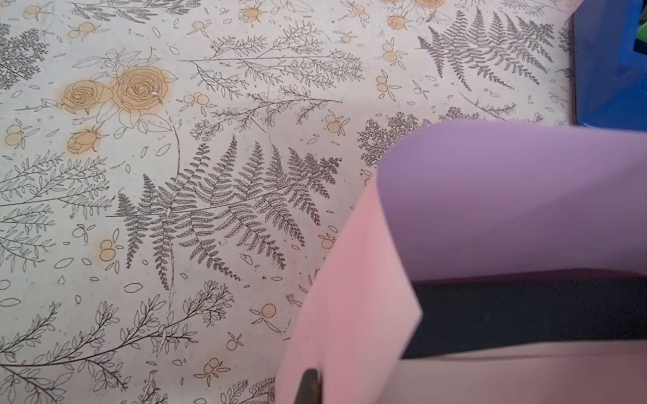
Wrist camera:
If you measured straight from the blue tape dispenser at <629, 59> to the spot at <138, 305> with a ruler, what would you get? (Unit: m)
0.400 m

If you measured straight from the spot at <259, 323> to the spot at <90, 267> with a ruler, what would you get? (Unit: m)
0.109 m

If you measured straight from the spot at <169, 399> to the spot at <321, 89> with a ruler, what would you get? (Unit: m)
0.229 m

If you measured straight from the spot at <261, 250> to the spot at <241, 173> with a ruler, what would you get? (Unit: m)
0.056 m

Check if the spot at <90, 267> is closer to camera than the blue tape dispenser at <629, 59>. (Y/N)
Y

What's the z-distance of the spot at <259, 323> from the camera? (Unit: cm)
23.2 cm

